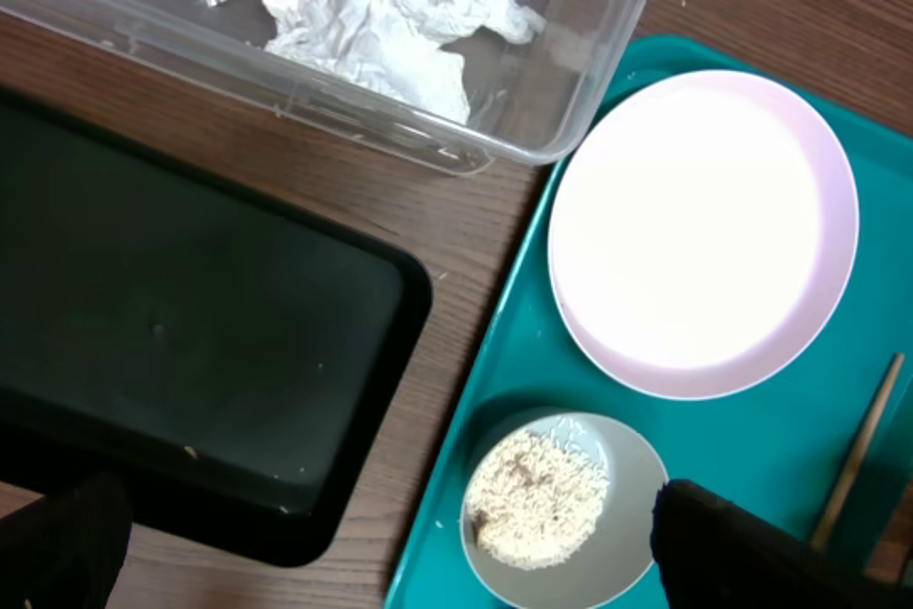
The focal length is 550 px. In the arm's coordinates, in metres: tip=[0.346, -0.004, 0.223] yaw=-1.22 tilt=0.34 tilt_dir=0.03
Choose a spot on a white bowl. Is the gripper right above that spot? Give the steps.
White bowl: pixel (705, 217)
Spot straight below the gripper: (349, 310)
Gap right in the picture ~ 0.211 m
Gap up in the picture ~ 0.057 m
Picture right, in the arm's axes = (cos(yaw), sin(yaw)) = (cos(-1.22), sin(-1.22)) = (0.344, -0.939)
Picture up, in the arm's axes = (-sin(yaw), cos(yaw)) = (0.939, 0.344)
Move = gap right * picture right + gap up * picture up = 0.211 * (0.344, -0.939) + 0.057 * (0.939, 0.344) = (0.126, -0.179) m
Target = tip + move = (0.346, -0.004) + (0.126, -0.179) = (0.472, -0.183) m
Length of the move = sqrt(0.126**2 + (-0.179)**2) = 0.219 m
Lined up (within 0.02 m)? 0.219 >= 0.02, so no
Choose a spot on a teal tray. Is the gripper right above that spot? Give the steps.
Teal tray: pixel (754, 442)
Spot straight below the gripper: (349, 310)
Gap right in the picture ~ 0.266 m
Gap up in the picture ~ -0.088 m
Picture right, in the arm's axes = (cos(yaw), sin(yaw)) = (cos(-1.22), sin(-1.22)) = (0.344, -0.939)
Picture up, in the arm's axes = (-sin(yaw), cos(yaw)) = (0.939, 0.344)
Move = gap right * picture right + gap up * picture up = 0.266 * (0.344, -0.939) + (-0.088) * (0.939, 0.344) = (0.009, -0.280) m
Target = tip + move = (0.346, -0.004) + (0.009, -0.280) = (0.355, -0.284) m
Length of the move = sqrt(0.009**2 + (-0.280)**2) = 0.280 m
Lined up (within 0.02 m)? 0.280 >= 0.02, so no
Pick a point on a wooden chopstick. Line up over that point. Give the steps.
Wooden chopstick: pixel (859, 447)
Spot straight below the gripper: (349, 310)
Gap right in the picture ~ 0.342 m
Gap up in the picture ~ -0.093 m
Picture right, in the arm's axes = (cos(yaw), sin(yaw)) = (cos(-1.22), sin(-1.22)) = (0.344, -0.939)
Picture up, in the arm's axes = (-sin(yaw), cos(yaw)) = (0.939, 0.344)
Move = gap right * picture right + gap up * picture up = 0.342 * (0.344, -0.939) + (-0.093) * (0.939, 0.344) = (0.030, -0.353) m
Target = tip + move = (0.346, -0.004) + (0.030, -0.353) = (0.376, -0.357) m
Length of the move = sqrt(0.030**2 + (-0.353)**2) = 0.354 m
Already lined up (within 0.02 m)? 0.354 >= 0.02, so no
